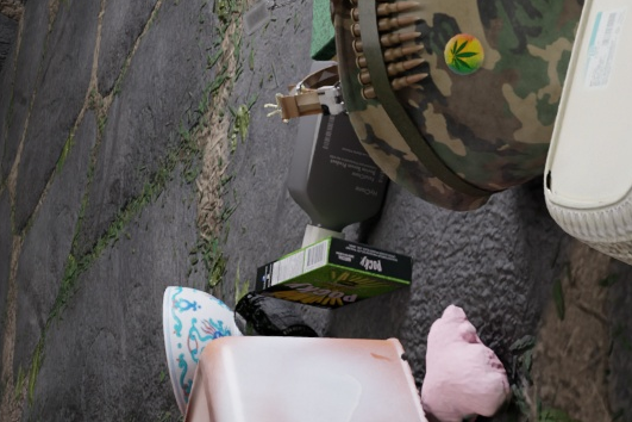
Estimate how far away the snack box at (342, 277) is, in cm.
97.8
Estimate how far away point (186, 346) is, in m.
1.133
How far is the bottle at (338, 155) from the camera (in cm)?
99.5
